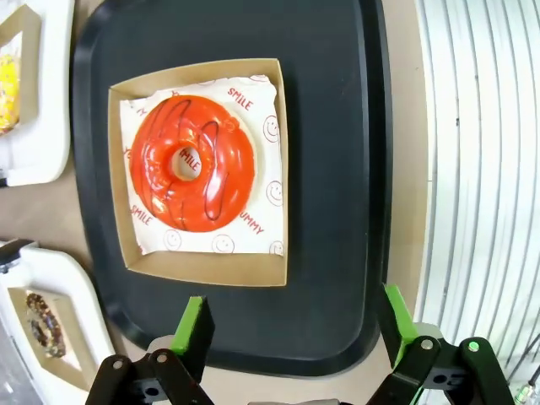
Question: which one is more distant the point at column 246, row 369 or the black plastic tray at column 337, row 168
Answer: point at column 246, row 369

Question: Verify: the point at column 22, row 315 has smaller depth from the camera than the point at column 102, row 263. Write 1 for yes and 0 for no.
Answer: 0

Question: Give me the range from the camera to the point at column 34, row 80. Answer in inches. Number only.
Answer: 9.5

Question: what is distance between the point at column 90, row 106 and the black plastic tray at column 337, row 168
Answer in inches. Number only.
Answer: 9.0

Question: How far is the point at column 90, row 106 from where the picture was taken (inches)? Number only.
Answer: 9.5

